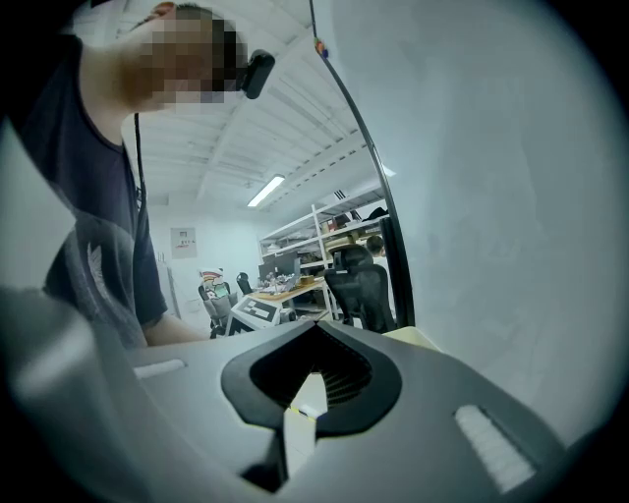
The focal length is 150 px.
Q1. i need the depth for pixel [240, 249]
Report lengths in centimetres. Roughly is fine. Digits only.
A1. 299

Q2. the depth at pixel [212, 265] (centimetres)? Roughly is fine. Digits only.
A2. 246

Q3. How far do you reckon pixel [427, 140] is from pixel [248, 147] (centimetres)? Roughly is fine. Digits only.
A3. 239

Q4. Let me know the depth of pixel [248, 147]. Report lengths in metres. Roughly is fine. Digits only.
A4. 1.77

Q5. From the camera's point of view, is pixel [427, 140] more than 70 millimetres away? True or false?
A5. True

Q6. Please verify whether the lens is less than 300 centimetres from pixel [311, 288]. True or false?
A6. True

